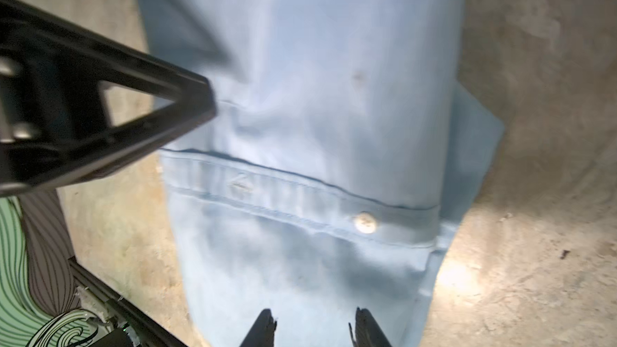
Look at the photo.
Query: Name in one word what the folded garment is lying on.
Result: Floor
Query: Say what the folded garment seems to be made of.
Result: It seems to be made of woven fabric, such as cotton or light denim.
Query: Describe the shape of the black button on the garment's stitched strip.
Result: The button is round, but it is whitish rather than black.
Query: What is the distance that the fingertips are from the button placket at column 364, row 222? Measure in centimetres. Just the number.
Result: 5.7
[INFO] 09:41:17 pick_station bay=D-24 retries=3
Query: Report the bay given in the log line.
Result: The bay is D-24.
